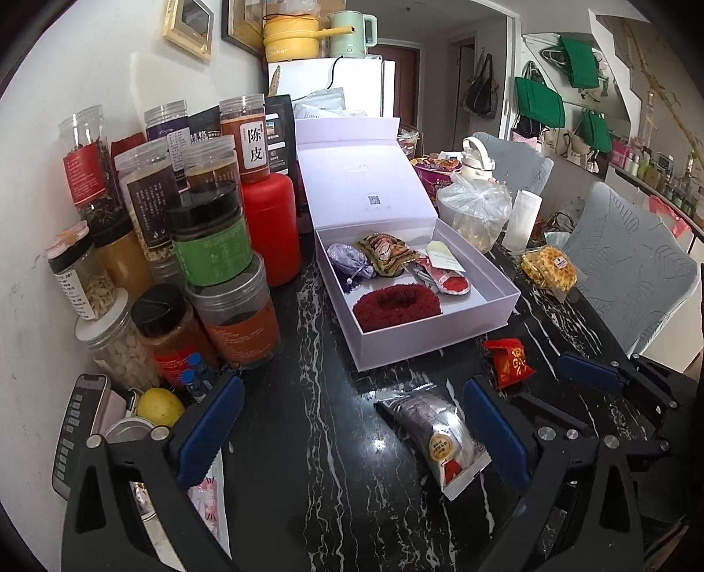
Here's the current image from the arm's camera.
the white box located at 353,159 z distance from camera - 475 mm
longest extent of the dark red fluffy scrunchie located at 397,304 - 97 mm
distance between the dark red fluffy scrunchie located at 397,304 and the white box located at 353,159 - 328 mm
